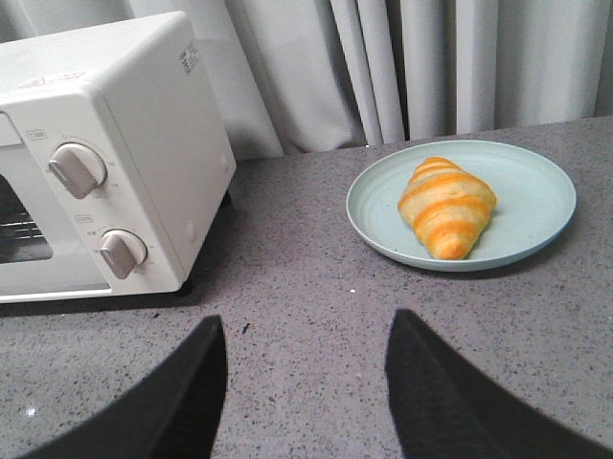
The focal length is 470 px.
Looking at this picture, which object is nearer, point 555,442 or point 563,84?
point 555,442

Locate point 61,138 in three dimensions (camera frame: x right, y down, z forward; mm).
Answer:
(-170, -56, 323)

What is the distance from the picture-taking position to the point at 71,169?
32.4 centimetres

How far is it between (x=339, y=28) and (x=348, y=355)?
37.0 cm

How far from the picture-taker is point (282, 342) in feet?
1.21

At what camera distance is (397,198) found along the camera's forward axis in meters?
0.49

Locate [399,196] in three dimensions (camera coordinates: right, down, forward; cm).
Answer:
(9.5, -2.4, 49.5)

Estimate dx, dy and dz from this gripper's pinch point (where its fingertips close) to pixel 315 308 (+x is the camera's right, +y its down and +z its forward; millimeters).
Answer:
(4, 42, 274)

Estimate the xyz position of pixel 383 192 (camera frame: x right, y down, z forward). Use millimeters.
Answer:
(79, -29, 501)

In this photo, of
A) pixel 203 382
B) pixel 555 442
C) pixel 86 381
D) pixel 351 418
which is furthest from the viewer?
pixel 86 381

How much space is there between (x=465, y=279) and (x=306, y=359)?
0.15 m

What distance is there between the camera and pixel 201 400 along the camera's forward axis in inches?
3.53

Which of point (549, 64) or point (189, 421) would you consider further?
point (549, 64)

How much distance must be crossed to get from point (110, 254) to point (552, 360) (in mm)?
322

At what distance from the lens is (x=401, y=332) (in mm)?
101

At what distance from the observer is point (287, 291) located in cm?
41.5

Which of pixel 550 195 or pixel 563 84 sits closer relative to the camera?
pixel 550 195

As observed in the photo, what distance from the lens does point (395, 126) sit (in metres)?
0.60

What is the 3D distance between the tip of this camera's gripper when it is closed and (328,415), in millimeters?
218

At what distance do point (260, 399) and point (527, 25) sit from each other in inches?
19.23

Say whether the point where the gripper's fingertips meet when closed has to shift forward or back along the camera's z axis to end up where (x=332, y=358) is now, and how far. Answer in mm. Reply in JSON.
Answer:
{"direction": "forward", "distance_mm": 230}

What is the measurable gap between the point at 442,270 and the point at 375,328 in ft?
0.25

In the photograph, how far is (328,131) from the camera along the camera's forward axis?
63.3 centimetres

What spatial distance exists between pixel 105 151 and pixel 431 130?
410mm

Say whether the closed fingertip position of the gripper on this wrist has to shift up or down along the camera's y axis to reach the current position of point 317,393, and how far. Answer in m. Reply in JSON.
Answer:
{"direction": "down", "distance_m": 0.089}

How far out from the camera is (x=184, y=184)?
41.4 cm

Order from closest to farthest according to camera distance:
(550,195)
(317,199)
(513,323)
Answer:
(513,323)
(550,195)
(317,199)
